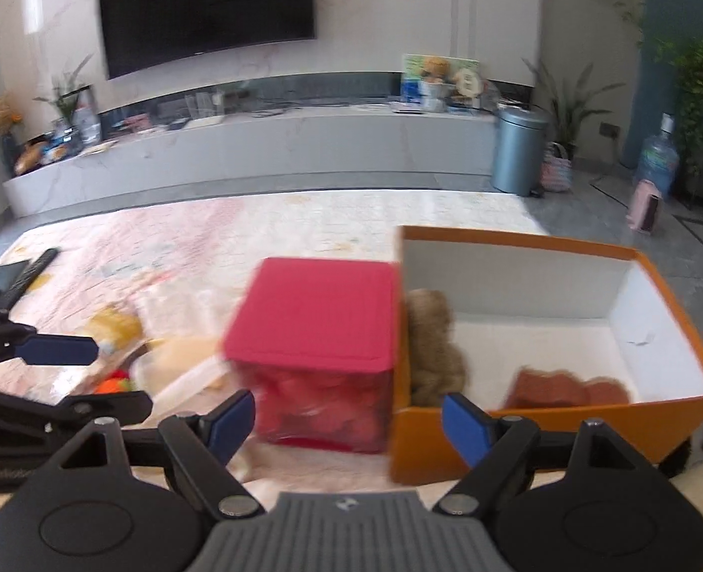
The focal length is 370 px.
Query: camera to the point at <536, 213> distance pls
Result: approximately 1.52m
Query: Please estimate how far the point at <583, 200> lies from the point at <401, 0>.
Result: approximately 1.36m
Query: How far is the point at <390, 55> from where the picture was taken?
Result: approximately 1.64m
